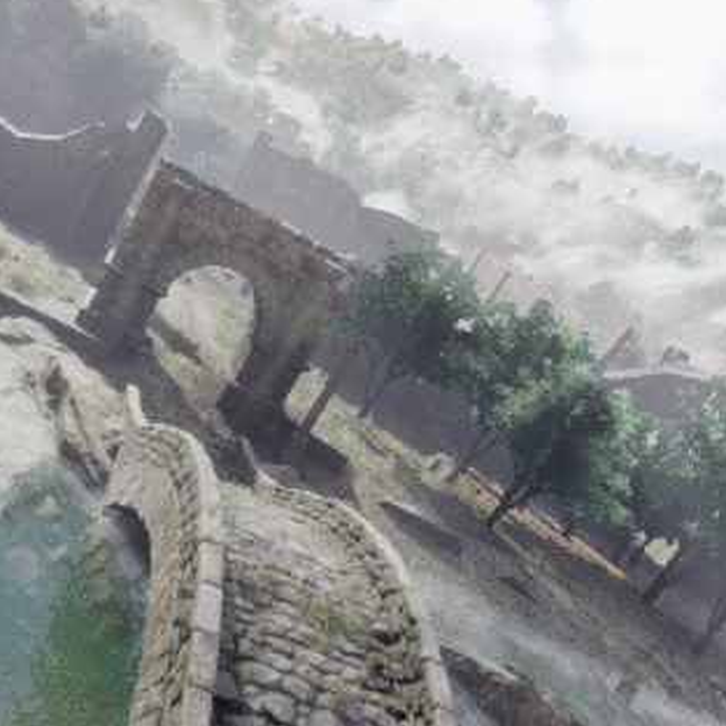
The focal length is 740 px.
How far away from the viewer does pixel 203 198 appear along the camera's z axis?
2368cm

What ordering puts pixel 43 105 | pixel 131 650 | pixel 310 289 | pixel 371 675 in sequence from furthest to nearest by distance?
pixel 43 105
pixel 310 289
pixel 131 650
pixel 371 675

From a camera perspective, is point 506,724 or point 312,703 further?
point 506,724

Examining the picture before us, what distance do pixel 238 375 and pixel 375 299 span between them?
467 inches

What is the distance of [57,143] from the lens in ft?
103

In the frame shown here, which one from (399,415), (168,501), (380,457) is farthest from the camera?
(399,415)

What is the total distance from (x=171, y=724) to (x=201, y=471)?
164 inches

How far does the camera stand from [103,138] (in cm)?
3202

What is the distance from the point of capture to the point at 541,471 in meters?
34.3

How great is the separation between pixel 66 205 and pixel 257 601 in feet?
88.7

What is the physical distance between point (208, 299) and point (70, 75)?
31064 millimetres

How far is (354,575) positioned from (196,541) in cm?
395

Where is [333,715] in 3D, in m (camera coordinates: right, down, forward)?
(-0.45, 4.79, 10.04)

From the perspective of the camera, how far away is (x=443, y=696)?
420 inches

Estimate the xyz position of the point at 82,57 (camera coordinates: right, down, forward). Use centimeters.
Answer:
(-2330, -2526, 5904)

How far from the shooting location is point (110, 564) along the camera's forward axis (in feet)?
50.5

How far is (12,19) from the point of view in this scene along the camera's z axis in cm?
5606

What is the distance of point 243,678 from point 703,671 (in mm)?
35139

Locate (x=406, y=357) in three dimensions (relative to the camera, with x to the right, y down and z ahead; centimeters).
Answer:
(167, -23, 3592)

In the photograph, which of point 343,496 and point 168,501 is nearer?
point 168,501

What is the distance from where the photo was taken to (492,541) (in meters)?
33.6

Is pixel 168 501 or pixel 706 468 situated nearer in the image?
pixel 168 501

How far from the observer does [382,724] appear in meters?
10.5
